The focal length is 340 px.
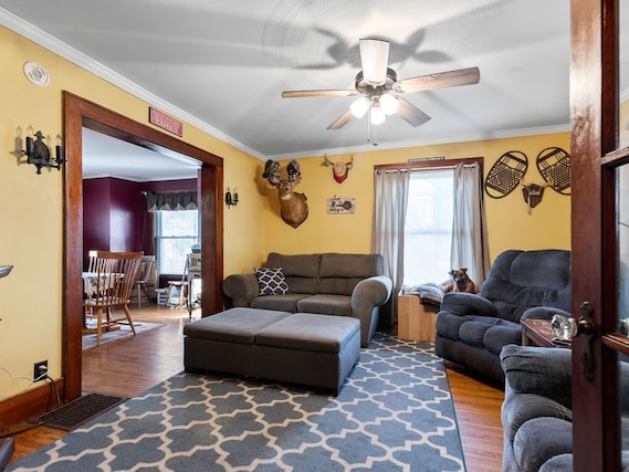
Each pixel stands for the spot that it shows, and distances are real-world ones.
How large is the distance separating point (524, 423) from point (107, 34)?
2980mm

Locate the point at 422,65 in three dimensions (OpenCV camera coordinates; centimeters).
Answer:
(79, -124, 244)

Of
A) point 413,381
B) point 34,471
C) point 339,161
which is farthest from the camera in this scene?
point 339,161

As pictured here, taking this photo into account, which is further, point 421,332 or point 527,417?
point 421,332

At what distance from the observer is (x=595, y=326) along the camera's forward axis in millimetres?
614

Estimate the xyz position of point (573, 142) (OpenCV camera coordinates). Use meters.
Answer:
(0.57, -0.21, 0.72)

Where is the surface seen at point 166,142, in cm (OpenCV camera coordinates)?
(-139, -88, 319)

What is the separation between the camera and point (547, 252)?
2882 mm

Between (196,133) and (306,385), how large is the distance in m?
2.76

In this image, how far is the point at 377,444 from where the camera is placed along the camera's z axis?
1793mm

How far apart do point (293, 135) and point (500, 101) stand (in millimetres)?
2203

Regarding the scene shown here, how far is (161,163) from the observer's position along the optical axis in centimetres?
535

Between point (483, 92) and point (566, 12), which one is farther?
point (483, 92)

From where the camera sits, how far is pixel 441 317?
2.87m

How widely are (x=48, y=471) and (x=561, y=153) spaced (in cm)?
490

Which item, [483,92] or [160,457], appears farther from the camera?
[483,92]

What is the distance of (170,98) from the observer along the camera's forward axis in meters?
3.08

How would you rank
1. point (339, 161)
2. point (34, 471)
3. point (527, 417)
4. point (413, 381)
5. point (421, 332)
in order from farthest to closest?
point (339, 161) > point (421, 332) > point (413, 381) > point (34, 471) > point (527, 417)

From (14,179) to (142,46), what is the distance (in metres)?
1.15

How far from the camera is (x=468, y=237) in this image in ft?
12.9

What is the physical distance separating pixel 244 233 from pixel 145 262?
9.94 feet

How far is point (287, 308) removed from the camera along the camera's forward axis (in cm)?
365

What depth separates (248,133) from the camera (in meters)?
3.99
